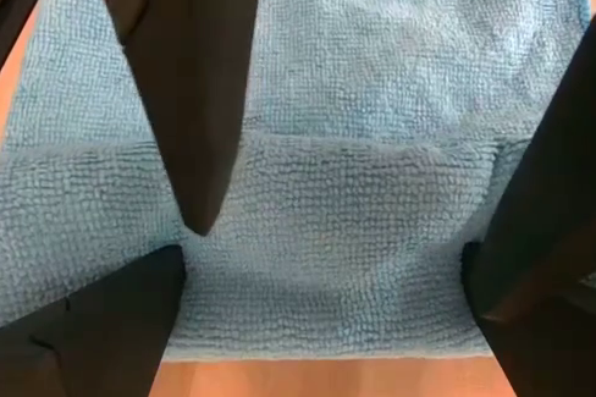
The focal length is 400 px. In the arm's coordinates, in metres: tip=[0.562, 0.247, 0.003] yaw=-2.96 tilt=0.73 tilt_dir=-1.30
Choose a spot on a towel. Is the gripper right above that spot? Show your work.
Towel: at (323, 235)
Spot straight below the gripper: (336, 267)
Error right in the image ≈ -0.004 m
Error up in the image ≈ 0.007 m
Image right, in the arm's axes = (cos(yaw), sin(yaw)) = (cos(-2.96), sin(-2.96)) = (-0.984, -0.181)
Image up, in the arm's axes = (-sin(yaw), cos(yaw)) = (0.181, -0.984)
Move = error right × image right + error up × image up = -0.004 × (-0.984, -0.181) + 0.007 × (0.181, -0.984) = (0.005, -0.006) m
Target = tip + move = (0.562, 0.247) + (0.005, -0.006) = (0.567, 0.241) m
Distance to move = √(0.005² + (-0.006)²) = 0.008 m
Lined up (within 0.02 m)? 0.008 < 0.02, so yes
